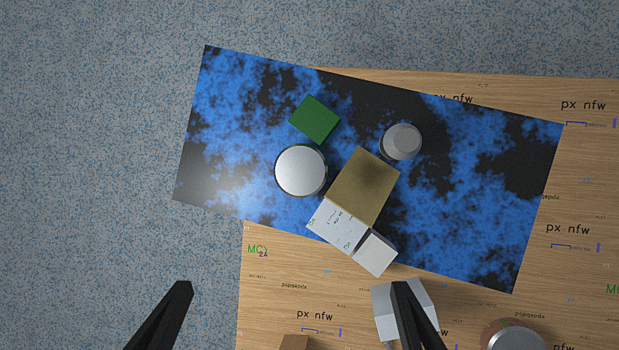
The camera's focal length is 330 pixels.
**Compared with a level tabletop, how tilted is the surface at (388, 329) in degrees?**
0 degrees

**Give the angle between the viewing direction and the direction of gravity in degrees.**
8 degrees

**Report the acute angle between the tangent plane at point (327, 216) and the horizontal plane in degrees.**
0 degrees

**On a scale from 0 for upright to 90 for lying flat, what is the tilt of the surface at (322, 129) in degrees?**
90 degrees

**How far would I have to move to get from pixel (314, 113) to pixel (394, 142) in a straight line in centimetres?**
13.9cm

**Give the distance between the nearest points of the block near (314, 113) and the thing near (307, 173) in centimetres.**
0.6cm

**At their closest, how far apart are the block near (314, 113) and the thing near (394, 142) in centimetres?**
6.6cm

